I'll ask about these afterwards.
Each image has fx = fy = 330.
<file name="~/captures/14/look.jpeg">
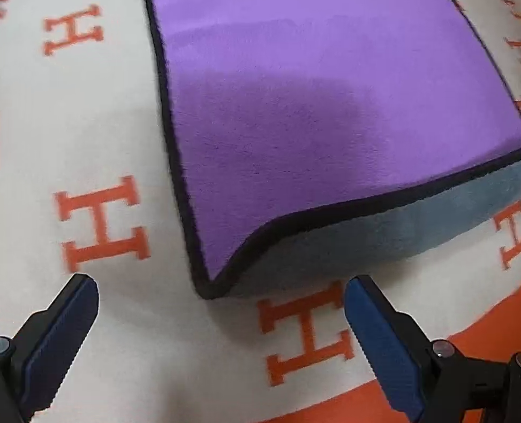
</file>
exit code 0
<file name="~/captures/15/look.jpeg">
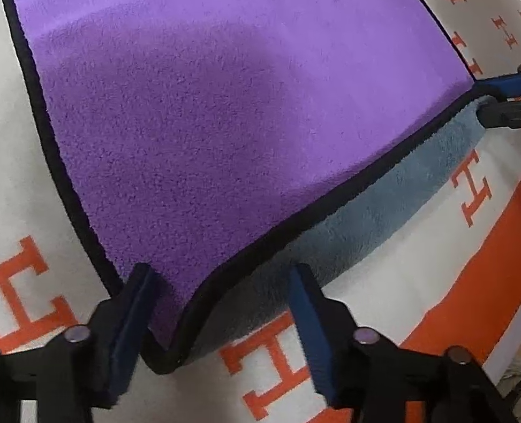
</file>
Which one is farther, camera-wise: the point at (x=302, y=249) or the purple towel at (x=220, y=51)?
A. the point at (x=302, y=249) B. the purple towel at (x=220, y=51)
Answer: B.
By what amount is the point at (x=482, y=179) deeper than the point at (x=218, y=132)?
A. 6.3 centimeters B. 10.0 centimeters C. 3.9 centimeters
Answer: A.
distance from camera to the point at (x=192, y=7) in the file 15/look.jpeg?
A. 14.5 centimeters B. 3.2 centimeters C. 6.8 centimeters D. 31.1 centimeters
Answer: A.
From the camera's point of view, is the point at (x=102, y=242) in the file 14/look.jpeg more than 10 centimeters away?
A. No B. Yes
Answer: B.
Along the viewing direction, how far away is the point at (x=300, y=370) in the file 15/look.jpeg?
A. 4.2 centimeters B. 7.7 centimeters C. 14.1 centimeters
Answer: C.
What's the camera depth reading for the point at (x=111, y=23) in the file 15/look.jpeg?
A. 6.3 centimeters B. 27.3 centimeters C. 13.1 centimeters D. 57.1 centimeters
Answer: C.
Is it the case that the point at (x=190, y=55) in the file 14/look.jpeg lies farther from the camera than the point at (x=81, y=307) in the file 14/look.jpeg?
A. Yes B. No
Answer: A.
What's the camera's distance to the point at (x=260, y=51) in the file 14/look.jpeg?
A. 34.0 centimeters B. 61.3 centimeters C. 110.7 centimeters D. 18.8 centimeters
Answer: D.
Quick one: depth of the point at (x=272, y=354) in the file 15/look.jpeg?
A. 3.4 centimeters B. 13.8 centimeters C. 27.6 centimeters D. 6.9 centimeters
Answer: B.
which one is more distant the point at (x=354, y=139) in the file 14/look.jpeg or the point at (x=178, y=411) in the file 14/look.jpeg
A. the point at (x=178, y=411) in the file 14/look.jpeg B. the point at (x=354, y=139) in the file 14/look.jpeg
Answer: B.
